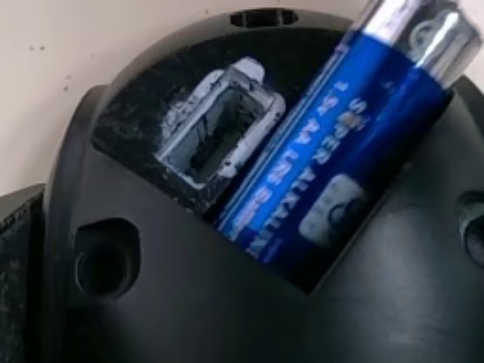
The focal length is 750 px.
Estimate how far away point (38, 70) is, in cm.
11.1
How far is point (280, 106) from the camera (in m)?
0.084
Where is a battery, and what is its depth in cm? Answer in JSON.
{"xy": [346, 142], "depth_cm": 7.9}
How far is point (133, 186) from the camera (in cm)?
8.1
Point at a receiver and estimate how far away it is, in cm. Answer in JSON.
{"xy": [220, 127], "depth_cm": 8.3}
